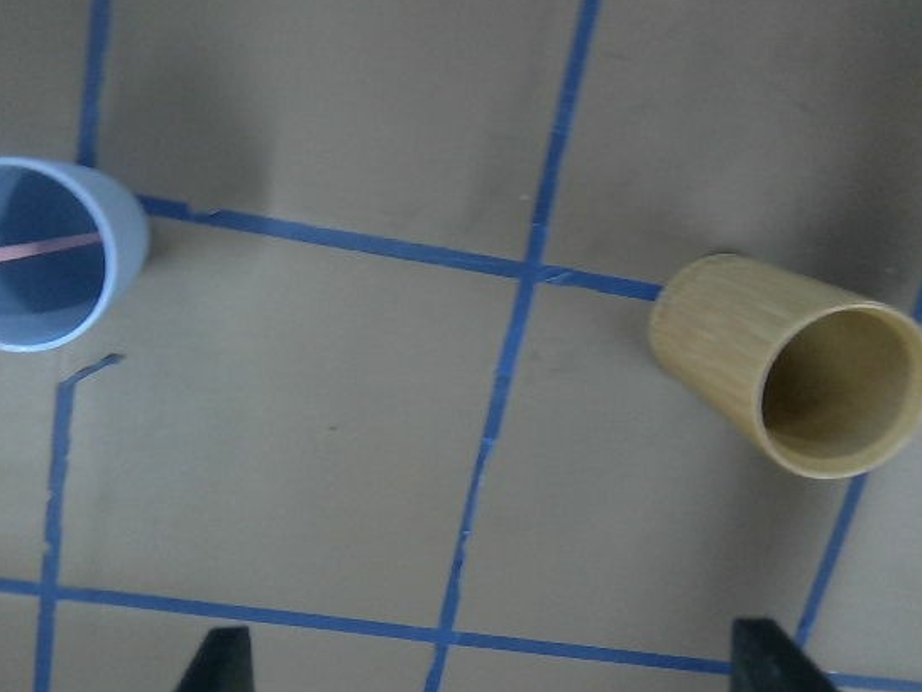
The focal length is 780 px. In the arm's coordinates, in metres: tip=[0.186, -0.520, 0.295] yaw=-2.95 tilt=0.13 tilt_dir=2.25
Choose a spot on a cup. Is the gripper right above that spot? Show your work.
Cup: pixel (814, 367)
Spot straight below the gripper: (417, 348)
Offset right in the picture ≈ 0.211 m
Offset up in the picture ≈ -0.006 m
Picture right, in the arm's axes = (cos(yaw), sin(yaw)) = (cos(-2.95), sin(-2.95)) = (-0.982, -0.190)
Picture up, in the arm's axes = (-sin(yaw), cos(yaw)) = (0.190, -0.982)
Move = offset right · picture right + offset up · picture up = 0.211 · (-0.982, -0.190) + (-0.006) · (0.190, -0.982) = (-0.208, -0.034) m
New position = tip + move = (0.186, -0.520) + (-0.208, -0.034) = (-0.022, -0.554) m
Length of the move = √((-0.208)² + (-0.034)²) = 0.211 m
Lined up (within 0.02 m)? 0.211 ≥ 0.02, so no
